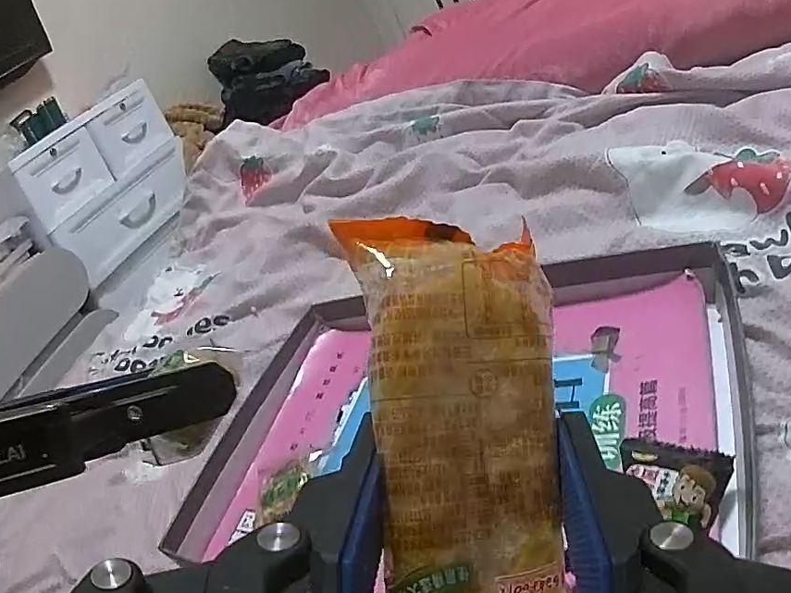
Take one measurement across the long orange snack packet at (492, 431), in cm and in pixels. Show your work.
True size ≈ 3.5 cm
Opposite edges: (378, 450), (555, 421)
Size in pixels = √((555 - 378)² + (450 - 421)²) = 179 px
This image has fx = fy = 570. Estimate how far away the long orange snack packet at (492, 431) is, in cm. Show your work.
Depth = focal length × true size / size in pixels = 570 × 3.5 / 179 = 11.1 cm
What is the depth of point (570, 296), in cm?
36.4
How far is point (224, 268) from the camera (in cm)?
61.2
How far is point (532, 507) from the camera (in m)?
0.105
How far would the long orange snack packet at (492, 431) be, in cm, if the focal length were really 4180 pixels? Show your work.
Depth = focal length × true size / size in pixels = 4180 × 3.5 / 179 = 81.7 cm
